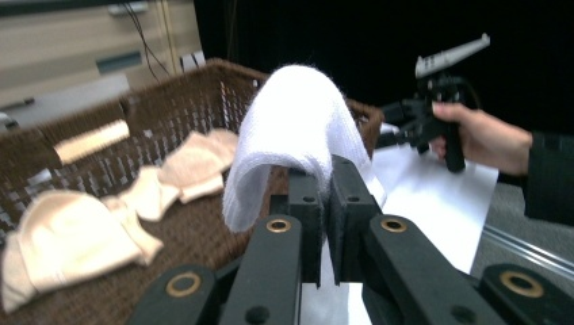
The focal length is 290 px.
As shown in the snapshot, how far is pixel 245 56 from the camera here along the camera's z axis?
1.586 metres

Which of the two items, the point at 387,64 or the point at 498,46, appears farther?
the point at 387,64

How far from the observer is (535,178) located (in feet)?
1.023

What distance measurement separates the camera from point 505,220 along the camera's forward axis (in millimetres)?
1320

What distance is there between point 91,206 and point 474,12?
1.186 metres

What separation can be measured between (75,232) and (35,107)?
206.1cm

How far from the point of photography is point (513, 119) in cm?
101.9

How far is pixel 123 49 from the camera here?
4.676 ft

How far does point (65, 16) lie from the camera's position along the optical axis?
119.7 cm

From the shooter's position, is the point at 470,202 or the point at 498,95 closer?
the point at 470,202

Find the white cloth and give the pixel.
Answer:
[298,114]

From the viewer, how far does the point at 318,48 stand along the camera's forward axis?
142.6cm

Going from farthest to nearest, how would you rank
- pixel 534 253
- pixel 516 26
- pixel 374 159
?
pixel 534 253 → pixel 516 26 → pixel 374 159

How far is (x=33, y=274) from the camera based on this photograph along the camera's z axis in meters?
0.253

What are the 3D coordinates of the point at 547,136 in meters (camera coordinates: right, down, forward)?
(0.287, -0.029, 0.322)

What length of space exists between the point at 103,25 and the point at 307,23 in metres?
0.933

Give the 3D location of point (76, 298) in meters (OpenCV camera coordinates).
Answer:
(-0.186, 0.120, 0.257)

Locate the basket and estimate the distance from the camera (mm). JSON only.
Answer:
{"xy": [176, 102], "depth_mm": 398}

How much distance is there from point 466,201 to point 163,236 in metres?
0.373
